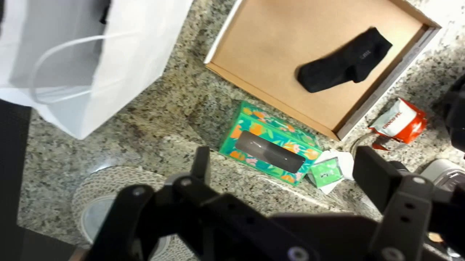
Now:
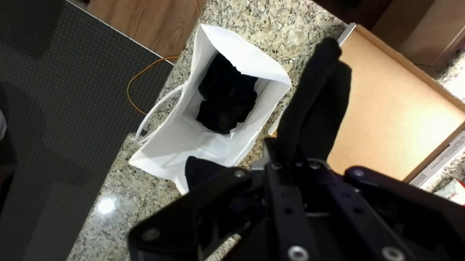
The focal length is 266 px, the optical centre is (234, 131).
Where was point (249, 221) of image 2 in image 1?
on the gripper
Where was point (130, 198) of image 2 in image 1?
[59, 146]
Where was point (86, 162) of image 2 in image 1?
hidden
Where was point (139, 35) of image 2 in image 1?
out of view
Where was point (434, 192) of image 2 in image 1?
[380, 115]
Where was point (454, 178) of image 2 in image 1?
[399, 98]
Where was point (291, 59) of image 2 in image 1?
out of view
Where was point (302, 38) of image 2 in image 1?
out of view
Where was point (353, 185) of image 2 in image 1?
on the gripper
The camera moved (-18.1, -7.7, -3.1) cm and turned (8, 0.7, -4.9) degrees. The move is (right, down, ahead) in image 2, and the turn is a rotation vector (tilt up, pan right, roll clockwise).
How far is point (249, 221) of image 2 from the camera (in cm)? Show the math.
In image 1: it moves with the camera, so can't triangulate
Depth ≈ 12.8 cm
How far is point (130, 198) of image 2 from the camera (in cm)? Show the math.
In image 1: (59, 146)
Lens distortion: small
With the camera's turn undone = (59, 146) rotated by (-8, -0.7, 4.9) degrees = (50, 168)
Disparity in x = 50 − 130 = -80 px
Pixels from centre = 50 − 234 = -184 px
Depth = (focal length × move right − pixels from centre × move ahead) / disparity = (266 × (-18.1) − (-184) × (-3.1)) / (-80) = (-4814.6 − 570.4) / (-80) = -5385 / (-80) = 67.3 cm
